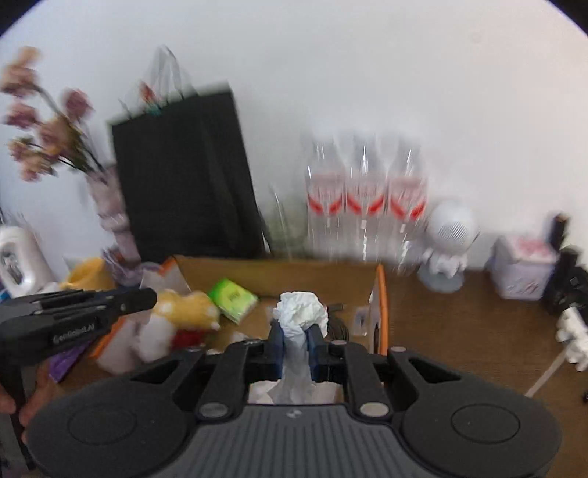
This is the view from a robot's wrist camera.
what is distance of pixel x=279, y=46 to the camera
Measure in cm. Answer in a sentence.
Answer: From where the picture was taken, pixel x=279, y=46 is about 32.5 cm away.
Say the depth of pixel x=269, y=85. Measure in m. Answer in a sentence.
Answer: Pixel x=269, y=85 has a depth from the camera of 0.368 m.
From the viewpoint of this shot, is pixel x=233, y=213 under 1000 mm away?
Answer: Yes
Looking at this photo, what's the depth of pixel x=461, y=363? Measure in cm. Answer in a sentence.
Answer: Relative to the camera, pixel x=461, y=363 sits at a depth of 27.9 cm.
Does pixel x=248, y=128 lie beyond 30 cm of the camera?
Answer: Yes
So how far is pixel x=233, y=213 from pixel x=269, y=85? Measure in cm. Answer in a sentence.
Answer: The real-world distance between pixel x=233, y=213 and pixel x=269, y=85 is approximately 22.2 cm.
